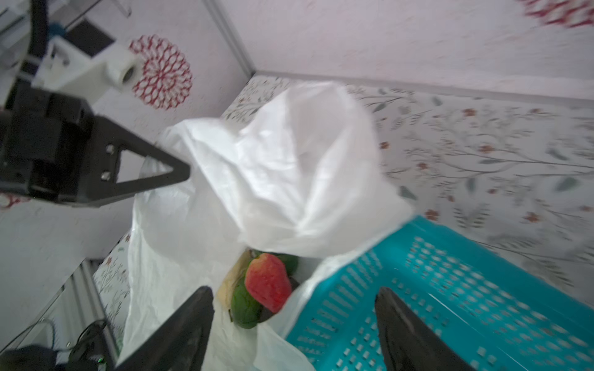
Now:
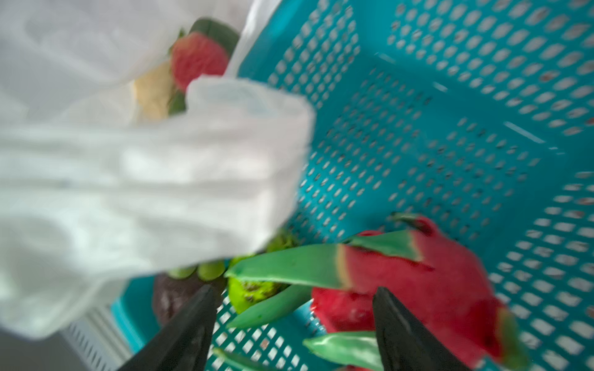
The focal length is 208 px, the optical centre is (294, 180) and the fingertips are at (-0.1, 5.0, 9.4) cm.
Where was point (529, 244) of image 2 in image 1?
out of view
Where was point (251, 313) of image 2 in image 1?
out of view
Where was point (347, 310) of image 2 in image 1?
out of view
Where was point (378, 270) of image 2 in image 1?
out of view
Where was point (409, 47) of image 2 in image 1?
[413, 267]
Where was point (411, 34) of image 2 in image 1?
[414, 260]
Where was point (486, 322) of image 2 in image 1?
out of view
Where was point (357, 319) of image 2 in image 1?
out of view
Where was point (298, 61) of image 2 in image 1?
[337, 293]
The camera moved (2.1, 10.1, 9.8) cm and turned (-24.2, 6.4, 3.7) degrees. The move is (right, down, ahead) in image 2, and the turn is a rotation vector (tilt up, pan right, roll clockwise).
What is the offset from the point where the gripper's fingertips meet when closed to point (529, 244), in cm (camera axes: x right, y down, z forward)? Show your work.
Same point in image 1: out of view, so can't triangulate
Estimated depth ~ 15.9 cm
Right of the camera ~ 18.0 cm
Down from the camera ~ 4.6 cm
Offset = (right, down, depth) - fingertips = (18.0, 4.6, 15.9) - (-0.1, 5.0, 9.4) = (18.1, -0.4, 6.5) cm
Would the fingertips close on that exact spot? no
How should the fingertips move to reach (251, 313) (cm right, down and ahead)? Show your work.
Same point in image 1: out of view, so can't triangulate
Estimated depth ~ 15.9 cm
Right of the camera ~ -3.4 cm
Down from the camera ~ 9.6 cm
Offset = (right, down, depth) - fingertips = (-3.4, 9.6, 15.9) - (-0.1, 5.0, 9.4) = (-3.3, 4.6, 6.5) cm
Would the fingertips close on that exact spot? no
